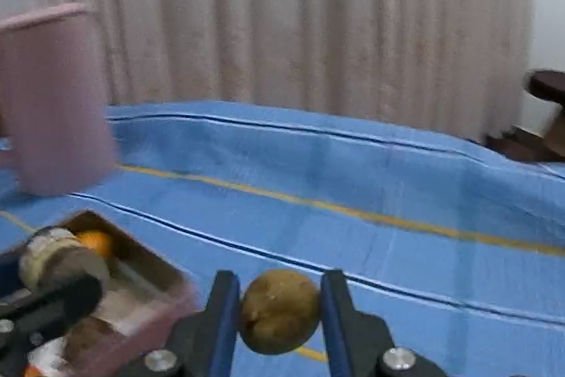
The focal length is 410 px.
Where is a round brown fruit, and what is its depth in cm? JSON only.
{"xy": [279, 308], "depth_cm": 11.2}
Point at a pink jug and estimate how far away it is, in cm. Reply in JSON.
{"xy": [46, 66], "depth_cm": 38.0}
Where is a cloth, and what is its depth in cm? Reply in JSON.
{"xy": [496, 266], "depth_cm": 29.6}
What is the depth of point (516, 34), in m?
1.963
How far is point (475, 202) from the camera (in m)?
0.333
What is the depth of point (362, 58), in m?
1.385
